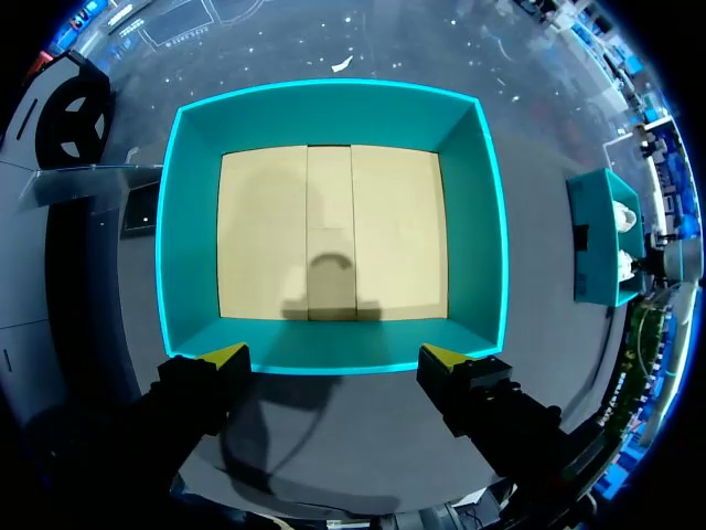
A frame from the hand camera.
What depth does the camera see pixel [481, 142] at? Round it.
21 cm, roughly.
ok so pixel [426, 341] and pixel [406, 176], which one is further away from the camera in this shot
Pixel [406, 176] is further.
So is pixel [300, 438] further from the camera than 60 cm, would you say?
Nope.
